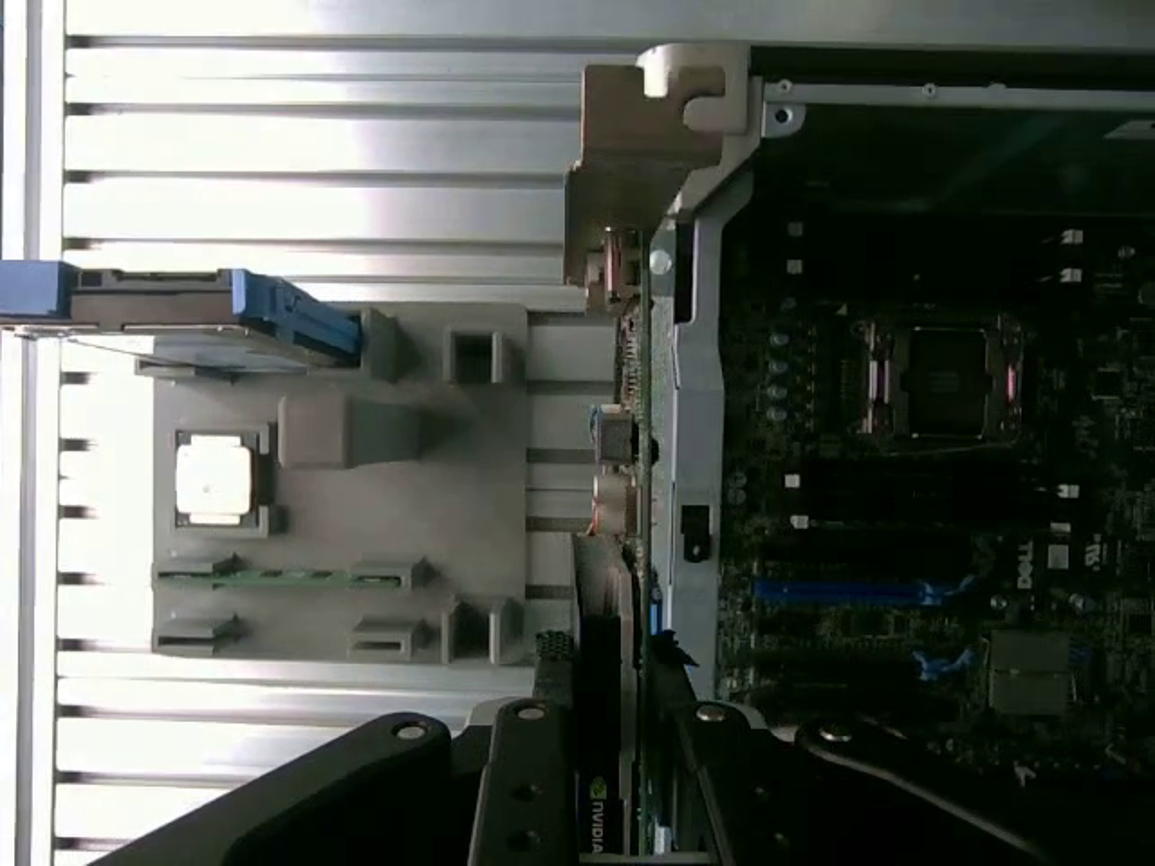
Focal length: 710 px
Could you work out the distance between the CPU socket at x=944, y=374 and the motherboard at x=941, y=473? Roughly is fine.
Answer: about 2 inches
For the CPU socket at x=944, y=374, is its width over 2 inches? Answer yes or no.
Answer: yes
Compute the depth of the motherboard in camera coordinates. Roughly is fine.
Answer: about 15 inches
